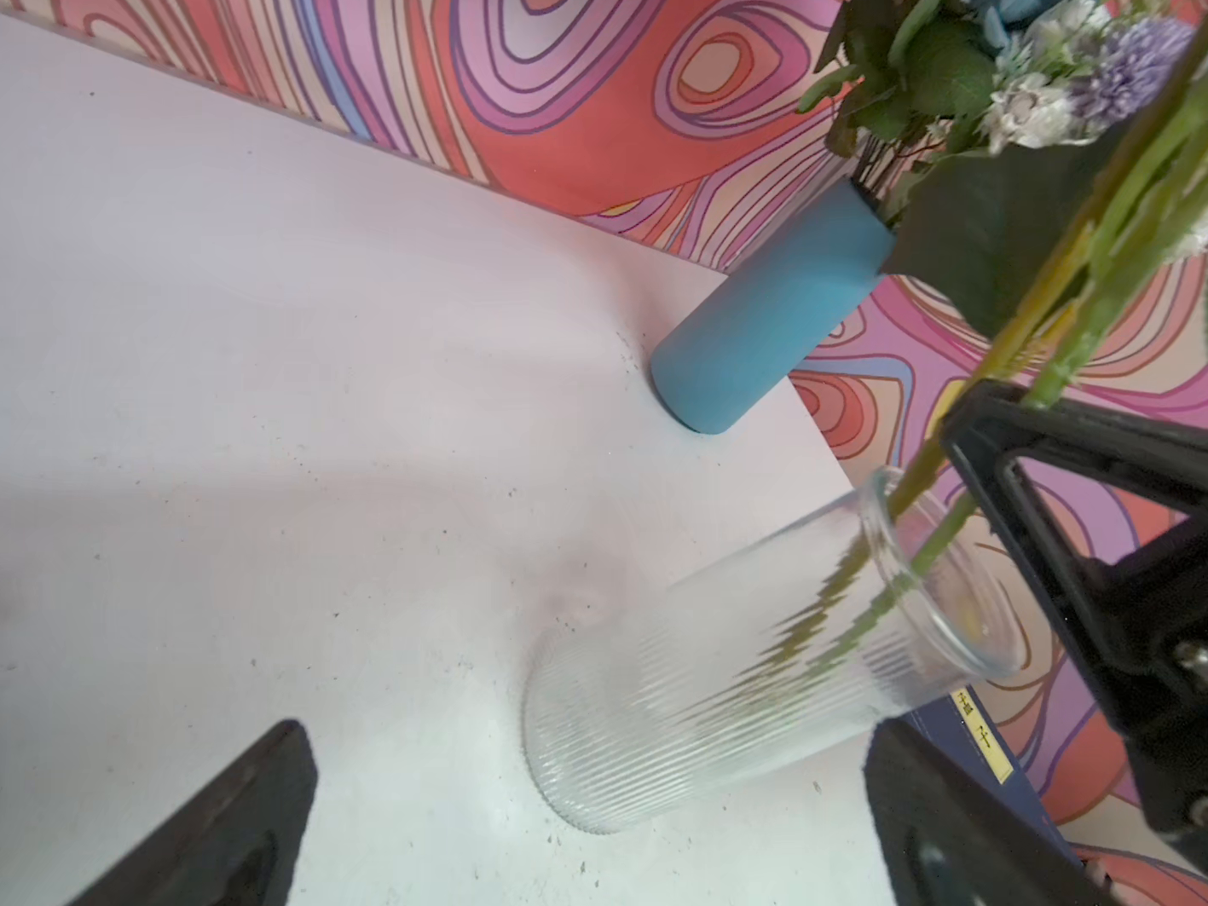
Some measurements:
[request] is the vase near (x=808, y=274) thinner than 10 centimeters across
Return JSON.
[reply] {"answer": true}
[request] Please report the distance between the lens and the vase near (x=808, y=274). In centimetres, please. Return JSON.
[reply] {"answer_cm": 42.2}
